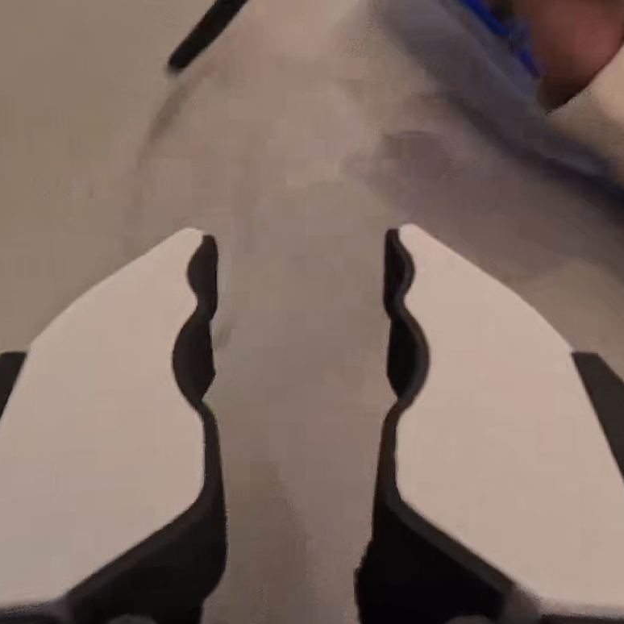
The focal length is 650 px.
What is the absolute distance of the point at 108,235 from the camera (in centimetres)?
25.4

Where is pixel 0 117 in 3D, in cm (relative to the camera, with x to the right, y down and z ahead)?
(-13.1, -8.3, 26.9)

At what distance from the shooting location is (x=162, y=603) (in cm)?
7.2

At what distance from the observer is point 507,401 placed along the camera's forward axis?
0.280 feet

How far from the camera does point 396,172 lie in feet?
1.160

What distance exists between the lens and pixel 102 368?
0.295 feet

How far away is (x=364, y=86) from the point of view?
1.298ft

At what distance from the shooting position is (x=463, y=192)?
1.207 feet

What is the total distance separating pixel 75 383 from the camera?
8.7 cm

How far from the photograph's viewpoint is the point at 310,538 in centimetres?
21.4
